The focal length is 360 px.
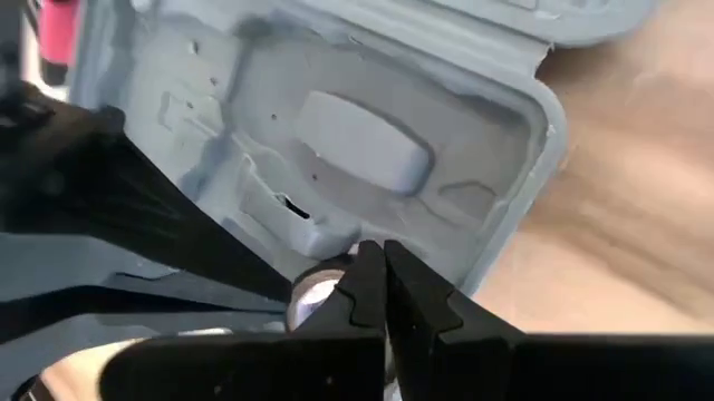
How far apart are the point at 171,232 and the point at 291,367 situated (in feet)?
0.241

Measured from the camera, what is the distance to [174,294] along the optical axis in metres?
0.099

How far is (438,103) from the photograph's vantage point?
0.365 feet

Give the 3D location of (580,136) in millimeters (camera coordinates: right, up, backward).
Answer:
(63, 18, -101)

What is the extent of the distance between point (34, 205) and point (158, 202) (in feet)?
0.098

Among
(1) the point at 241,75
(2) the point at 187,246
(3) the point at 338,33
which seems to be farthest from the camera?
(1) the point at 241,75

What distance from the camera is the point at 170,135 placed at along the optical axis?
165mm

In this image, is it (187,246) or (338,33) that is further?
(338,33)

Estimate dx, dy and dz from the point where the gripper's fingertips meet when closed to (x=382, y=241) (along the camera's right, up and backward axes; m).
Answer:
(-0.001, 0.005, -0.014)

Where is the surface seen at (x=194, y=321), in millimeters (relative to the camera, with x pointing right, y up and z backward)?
(-47, -35, -105)

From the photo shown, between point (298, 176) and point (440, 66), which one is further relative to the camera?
point (298, 176)

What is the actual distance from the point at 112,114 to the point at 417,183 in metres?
0.091

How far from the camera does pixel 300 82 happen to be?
0.131 meters

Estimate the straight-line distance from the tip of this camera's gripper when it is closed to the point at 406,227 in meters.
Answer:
0.016

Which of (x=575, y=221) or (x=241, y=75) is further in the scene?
(x=241, y=75)

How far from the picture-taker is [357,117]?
119mm

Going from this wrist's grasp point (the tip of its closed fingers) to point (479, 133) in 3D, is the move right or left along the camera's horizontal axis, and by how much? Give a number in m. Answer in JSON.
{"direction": "right", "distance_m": 0.026}

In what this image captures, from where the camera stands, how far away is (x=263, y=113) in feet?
0.458

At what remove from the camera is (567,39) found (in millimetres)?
93

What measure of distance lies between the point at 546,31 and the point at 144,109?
170 millimetres

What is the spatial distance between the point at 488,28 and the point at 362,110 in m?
0.043

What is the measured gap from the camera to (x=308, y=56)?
0.129 m

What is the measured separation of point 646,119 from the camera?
0.307 ft

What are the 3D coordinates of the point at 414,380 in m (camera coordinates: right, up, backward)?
(0.012, -0.037, -0.075)

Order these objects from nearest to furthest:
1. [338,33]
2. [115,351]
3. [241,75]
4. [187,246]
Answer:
[187,246], [338,33], [241,75], [115,351]

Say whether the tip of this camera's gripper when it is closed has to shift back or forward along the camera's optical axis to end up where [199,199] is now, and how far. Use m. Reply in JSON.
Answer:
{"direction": "forward", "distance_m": 0.054}

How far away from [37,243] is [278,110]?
8.4cm
